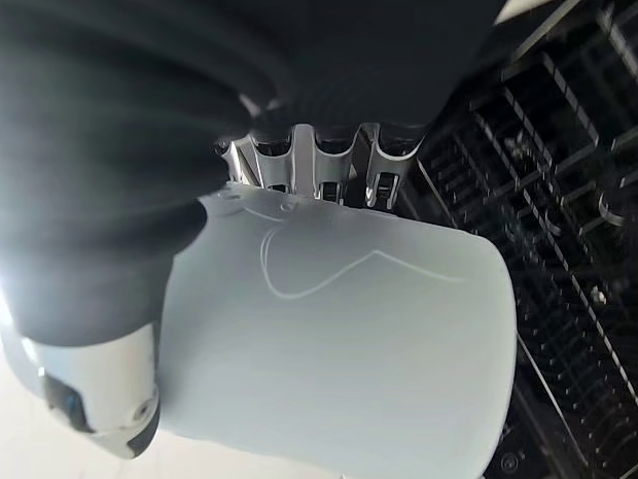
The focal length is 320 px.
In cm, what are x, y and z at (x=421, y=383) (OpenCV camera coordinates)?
(2.7, 3.9, 8.7)

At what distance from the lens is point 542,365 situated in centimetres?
30.8

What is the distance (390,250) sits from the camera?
0.337 feet

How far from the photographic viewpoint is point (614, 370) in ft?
1.027

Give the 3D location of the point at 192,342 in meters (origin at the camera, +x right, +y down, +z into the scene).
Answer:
(-0.035, 0.029, 0.088)

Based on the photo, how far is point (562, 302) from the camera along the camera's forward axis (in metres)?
0.312

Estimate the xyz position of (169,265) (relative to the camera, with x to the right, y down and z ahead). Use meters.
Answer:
(-0.031, 0.005, 0.066)

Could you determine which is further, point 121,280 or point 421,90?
point 421,90

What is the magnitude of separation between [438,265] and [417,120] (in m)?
0.043

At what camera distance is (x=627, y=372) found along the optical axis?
1.027 feet

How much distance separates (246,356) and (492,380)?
0.066 m

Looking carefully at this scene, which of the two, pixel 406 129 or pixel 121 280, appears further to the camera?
pixel 406 129

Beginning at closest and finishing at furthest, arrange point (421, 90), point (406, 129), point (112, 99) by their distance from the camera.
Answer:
point (112, 99), point (421, 90), point (406, 129)

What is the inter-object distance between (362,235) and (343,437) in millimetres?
59

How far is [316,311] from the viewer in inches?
3.55

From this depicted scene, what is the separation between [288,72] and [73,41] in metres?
0.036

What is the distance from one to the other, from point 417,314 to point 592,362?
33.0 centimetres

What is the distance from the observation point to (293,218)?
4.20 inches

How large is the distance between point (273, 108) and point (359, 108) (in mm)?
21

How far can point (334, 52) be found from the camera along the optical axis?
6.4 centimetres

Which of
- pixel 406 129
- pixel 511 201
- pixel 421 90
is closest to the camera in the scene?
pixel 421 90

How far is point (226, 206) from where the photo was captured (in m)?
0.106

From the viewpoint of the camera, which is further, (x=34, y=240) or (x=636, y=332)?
(x=636, y=332)
